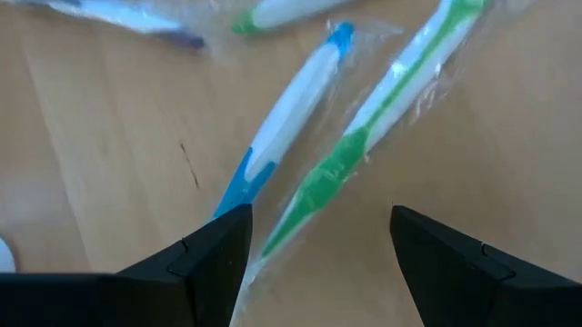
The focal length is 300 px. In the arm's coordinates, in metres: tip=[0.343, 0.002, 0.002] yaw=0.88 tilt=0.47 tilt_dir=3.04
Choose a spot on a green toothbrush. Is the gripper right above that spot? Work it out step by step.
Green toothbrush: at (344, 158)
Spot straight below the gripper: (323, 215)
Offset right in the picture ≈ 0.009 m
Offset up in the picture ≈ 0.022 m
Picture right, in the arm's axes = (cos(yaw), sin(yaw)) = (cos(0.88), sin(0.88)) = (0.637, 0.771)
Picture up, in the arm's axes = (-sin(yaw), cos(yaw)) = (-0.771, 0.637)
Move = offset right * picture right + offset up * picture up = 0.009 * (0.637, 0.771) + 0.022 * (-0.771, 0.637) = (-0.011, 0.021) m
Goal = tip + move = (0.343, 0.002) + (-0.011, 0.021) = (0.332, 0.023) m
Distance to move = sqrt((-0.011)^2 + 0.021^2) = 0.024 m
Lined up (within 0.02 m)? 0.024 >= 0.02, so no
